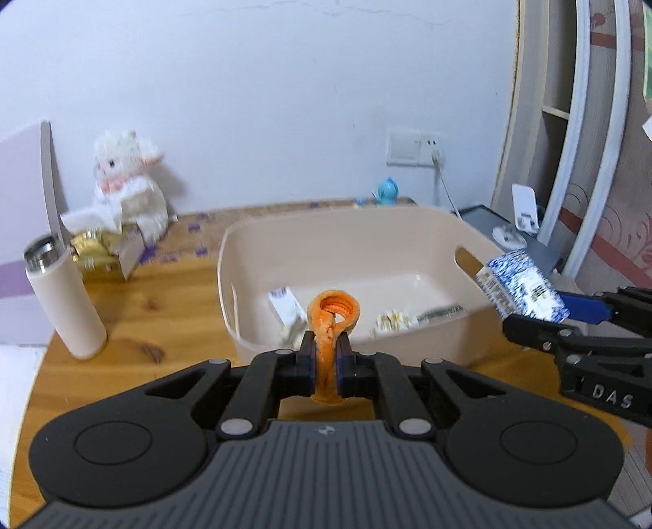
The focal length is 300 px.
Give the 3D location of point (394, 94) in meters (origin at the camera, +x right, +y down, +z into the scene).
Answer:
(0.155, -0.388, 0.601)

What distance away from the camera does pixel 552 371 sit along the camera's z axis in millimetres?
301

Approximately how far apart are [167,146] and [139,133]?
72 mm

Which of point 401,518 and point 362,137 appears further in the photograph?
point 362,137

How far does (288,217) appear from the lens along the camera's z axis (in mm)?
358

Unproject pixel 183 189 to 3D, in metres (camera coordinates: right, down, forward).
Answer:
(-0.314, -0.166, 0.603)

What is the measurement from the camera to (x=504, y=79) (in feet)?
2.039

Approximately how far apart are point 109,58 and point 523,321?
74.8 cm

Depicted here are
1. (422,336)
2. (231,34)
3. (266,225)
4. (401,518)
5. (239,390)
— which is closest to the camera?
(401,518)

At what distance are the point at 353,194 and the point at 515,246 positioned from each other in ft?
1.400

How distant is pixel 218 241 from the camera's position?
0.538 meters

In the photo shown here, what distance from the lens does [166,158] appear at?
55.1 centimetres

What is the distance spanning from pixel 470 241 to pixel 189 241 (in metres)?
0.475

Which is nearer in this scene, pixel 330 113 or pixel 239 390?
pixel 239 390

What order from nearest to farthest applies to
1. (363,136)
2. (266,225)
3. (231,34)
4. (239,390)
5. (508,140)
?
1. (239,390)
2. (266,225)
3. (231,34)
4. (363,136)
5. (508,140)

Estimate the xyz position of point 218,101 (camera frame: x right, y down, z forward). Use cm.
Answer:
(-21.7, -32.8, 51.9)

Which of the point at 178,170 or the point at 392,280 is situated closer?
the point at 392,280

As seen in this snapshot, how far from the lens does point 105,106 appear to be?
0.438m

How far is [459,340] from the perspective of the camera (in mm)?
249

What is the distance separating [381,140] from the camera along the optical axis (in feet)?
2.168

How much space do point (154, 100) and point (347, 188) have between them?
485mm

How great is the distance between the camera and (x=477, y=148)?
2.410ft

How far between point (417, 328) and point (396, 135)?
0.581 meters
